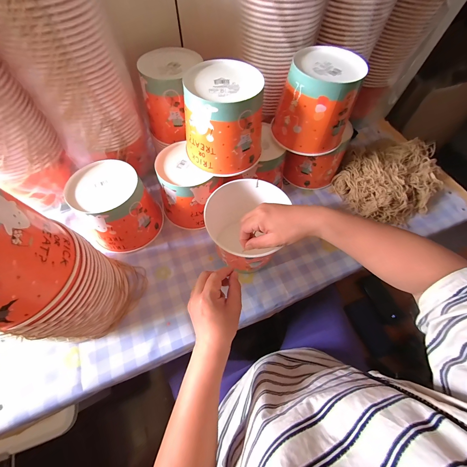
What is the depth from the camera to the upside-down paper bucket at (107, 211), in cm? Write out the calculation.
Edge pixels: (86, 165), (142, 248)
Physical size across the line of sight ≈ 21.3 cm
Size in pixels = √((142 - 86)² + (248 - 165)²) = 100 px
Focal length ≈ 220 px
Distance = focal length × physical size / size in pixels = 220 × 21.3 / 100 = 46.9 cm
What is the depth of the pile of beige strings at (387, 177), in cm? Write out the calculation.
Edge pixels: (331, 183), (442, 183)
Physical size across the line of sight ≈ 29.0 cm
Size in pixels = 442 - 331 = 111 px
Distance = focal length × physical size / size in pixels = 220 × 29.0 / 111 = 57.5 cm
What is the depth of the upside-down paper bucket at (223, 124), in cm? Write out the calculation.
Edge pixels: (223, 59), (223, 176)
Physical size across the line of sight ≈ 21.7 cm
Size in pixels = 176 - 59 = 117 px
Distance = focal length × physical size / size in pixels = 220 × 21.7 / 117 = 40.8 cm
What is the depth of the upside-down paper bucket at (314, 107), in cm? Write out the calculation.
Edge pixels: (338, 47), (297, 153)
Physical size across the line of sight ≈ 22.8 cm
Size in pixels = √((338 - 297)² + (153 - 47)²) = 114 px
Distance = focal length × physical size / size in pixels = 220 × 22.8 / 114 = 44.0 cm
